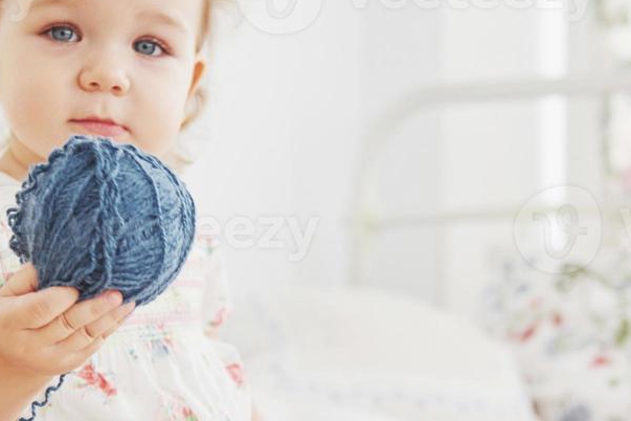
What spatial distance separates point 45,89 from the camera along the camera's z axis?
0.89m

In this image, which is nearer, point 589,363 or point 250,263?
point 589,363

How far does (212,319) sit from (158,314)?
0.12m

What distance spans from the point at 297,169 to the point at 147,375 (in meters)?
1.82

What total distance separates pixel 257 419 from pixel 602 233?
1.75 m

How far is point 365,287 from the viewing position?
8.56ft

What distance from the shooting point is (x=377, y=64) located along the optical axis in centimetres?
288

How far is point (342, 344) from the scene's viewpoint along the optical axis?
2.05 metres

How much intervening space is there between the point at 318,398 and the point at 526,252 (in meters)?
1.02

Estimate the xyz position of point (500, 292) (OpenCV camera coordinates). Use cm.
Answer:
(32, 14, 238)

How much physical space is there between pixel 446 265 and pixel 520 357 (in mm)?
614

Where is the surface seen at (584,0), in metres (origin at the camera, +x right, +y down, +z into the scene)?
(0.55, -0.43, 2.87)

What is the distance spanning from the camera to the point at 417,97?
2.53 metres

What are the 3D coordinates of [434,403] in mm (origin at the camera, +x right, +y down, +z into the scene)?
(163, 263, 1891)

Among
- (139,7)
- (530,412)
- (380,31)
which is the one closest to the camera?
(139,7)

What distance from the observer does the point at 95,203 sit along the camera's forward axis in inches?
25.5

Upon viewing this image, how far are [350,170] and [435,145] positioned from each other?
208mm

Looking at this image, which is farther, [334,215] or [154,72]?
[334,215]

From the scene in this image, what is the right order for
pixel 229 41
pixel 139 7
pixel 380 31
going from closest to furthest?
pixel 139 7 → pixel 229 41 → pixel 380 31

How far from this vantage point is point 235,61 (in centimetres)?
251

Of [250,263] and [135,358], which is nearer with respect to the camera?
[135,358]

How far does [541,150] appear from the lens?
9.57 ft

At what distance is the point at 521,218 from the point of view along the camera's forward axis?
2765 millimetres
